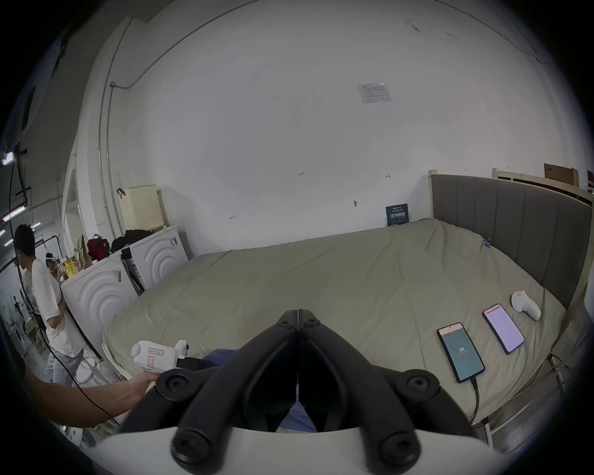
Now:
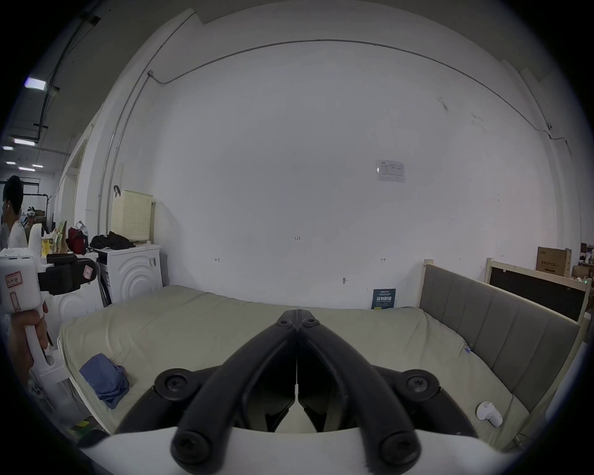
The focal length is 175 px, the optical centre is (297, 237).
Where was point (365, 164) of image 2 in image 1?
[347, 91]
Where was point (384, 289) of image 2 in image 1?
[395, 205]
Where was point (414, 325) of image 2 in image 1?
[431, 231]
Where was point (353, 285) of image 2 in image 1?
[364, 206]
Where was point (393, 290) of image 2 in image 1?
[405, 205]
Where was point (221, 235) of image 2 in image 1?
[229, 193]
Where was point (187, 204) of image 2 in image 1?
[190, 177]
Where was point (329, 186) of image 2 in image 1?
[317, 118]
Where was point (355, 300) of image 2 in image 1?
[370, 219]
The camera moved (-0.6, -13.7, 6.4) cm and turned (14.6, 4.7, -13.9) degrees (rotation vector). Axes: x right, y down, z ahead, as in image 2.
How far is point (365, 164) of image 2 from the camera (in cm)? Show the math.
Match in image 1: (347, 91)
Lens distortion: too large to triangulate
Estimated depth ≈ 111.2 cm
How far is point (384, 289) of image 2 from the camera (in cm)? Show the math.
Match in image 1: (395, 205)
Lens distortion: too large to triangulate
Estimated depth ≈ 112.1 cm
